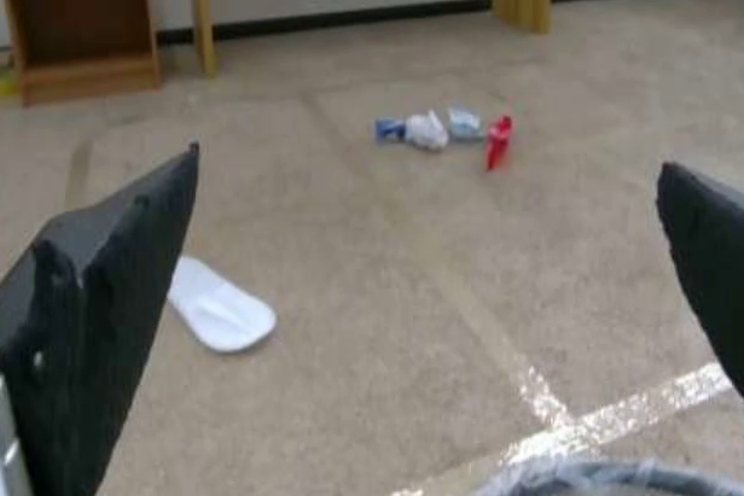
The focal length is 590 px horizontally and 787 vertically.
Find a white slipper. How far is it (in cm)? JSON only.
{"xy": [221, 313], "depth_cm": 89.3}
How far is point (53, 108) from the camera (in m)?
1.671
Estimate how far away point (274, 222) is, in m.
1.144
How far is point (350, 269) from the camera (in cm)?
100.7
